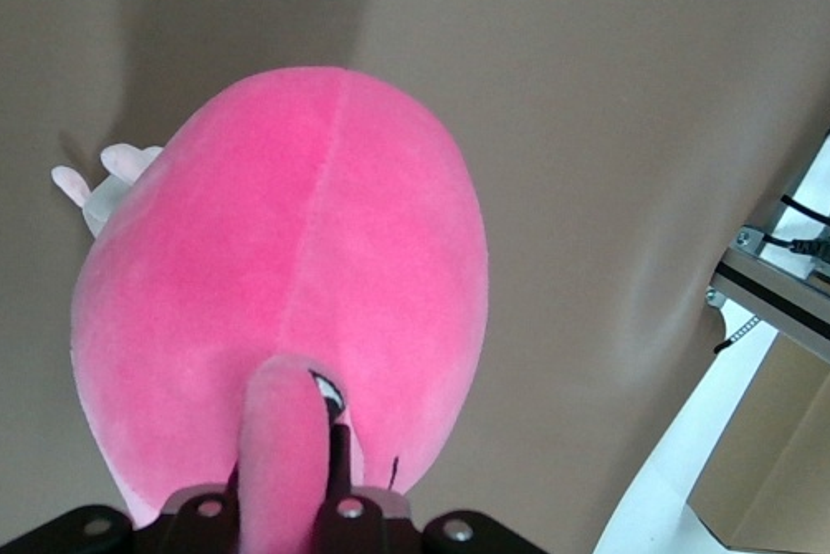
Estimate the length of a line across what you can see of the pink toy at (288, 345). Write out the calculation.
True size ≈ 12.1 cm
Endpoints: (113, 213), (435, 456)
Size in the image = √((435 - 113)² + (456 - 213)²) = 403 px
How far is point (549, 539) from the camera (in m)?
0.693
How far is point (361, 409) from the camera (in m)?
0.158
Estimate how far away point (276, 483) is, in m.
0.120
